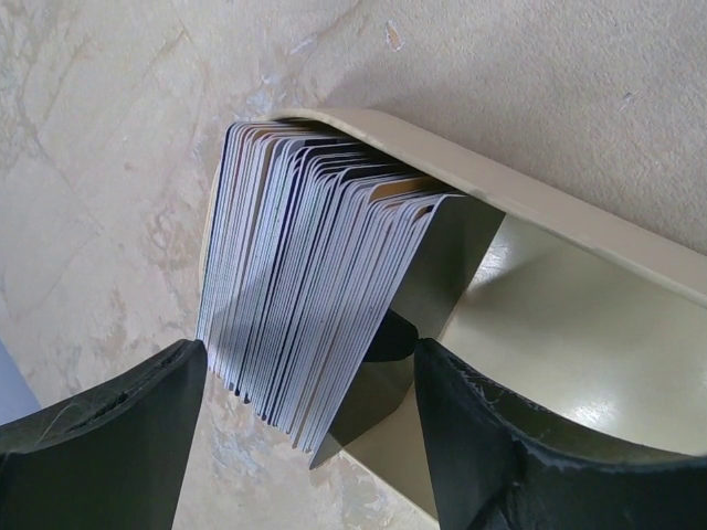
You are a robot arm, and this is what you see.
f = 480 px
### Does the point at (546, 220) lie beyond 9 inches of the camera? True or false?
False.

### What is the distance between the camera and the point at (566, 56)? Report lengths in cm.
Its depth is about 13.2 centimetres.

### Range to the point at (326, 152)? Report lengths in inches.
About 4.8 inches.

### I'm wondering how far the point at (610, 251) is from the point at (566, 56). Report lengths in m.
Around 0.063 metres, point to point.

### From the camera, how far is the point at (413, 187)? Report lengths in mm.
Somewhere near 117 millimetres.

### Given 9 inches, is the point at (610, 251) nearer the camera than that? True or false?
True.

